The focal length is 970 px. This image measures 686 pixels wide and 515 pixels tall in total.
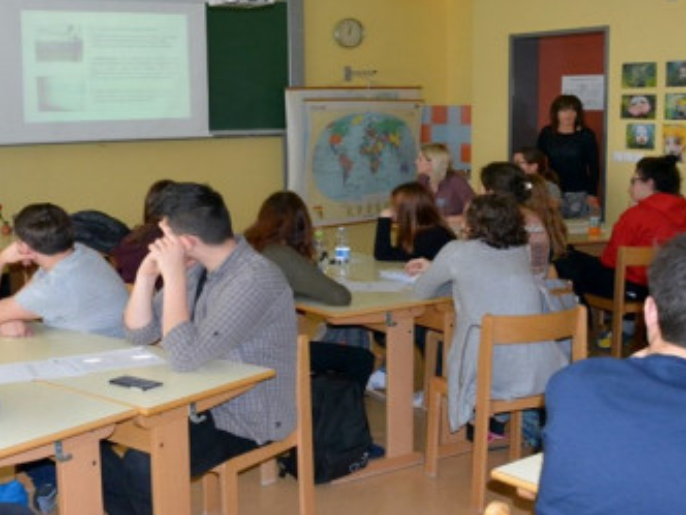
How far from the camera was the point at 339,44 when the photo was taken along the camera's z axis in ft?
29.8

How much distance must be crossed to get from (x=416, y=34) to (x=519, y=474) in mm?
7793

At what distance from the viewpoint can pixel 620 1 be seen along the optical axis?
757 centimetres

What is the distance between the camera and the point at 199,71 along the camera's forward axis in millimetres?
8167

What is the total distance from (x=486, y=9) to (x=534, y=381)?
5326mm

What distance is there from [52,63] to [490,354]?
496 cm

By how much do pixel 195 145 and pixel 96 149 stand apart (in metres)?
0.94

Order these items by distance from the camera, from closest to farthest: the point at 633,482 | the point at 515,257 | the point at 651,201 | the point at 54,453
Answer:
the point at 633,482, the point at 54,453, the point at 515,257, the point at 651,201

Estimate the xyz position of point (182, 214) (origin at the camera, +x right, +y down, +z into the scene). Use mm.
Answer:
(-539, -146, 3238)

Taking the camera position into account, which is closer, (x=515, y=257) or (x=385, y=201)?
(x=515, y=257)

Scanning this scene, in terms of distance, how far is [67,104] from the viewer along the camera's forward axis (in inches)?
296

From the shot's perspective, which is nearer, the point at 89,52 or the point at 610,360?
the point at 610,360

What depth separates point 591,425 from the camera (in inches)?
73.0

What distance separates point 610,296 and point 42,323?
3623 mm

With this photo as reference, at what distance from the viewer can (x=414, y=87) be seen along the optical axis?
376 inches

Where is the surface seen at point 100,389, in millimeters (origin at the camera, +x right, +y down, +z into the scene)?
(-716, 392, 2830)

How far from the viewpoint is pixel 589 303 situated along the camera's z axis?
20.3 feet

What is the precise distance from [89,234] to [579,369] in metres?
3.83

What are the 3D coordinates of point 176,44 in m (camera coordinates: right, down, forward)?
(-1.39, -1.79, 8.01)

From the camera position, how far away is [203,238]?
325 centimetres

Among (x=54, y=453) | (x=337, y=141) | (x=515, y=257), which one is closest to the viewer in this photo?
(x=54, y=453)

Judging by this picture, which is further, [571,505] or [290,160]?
[290,160]

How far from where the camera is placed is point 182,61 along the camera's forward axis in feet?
26.5
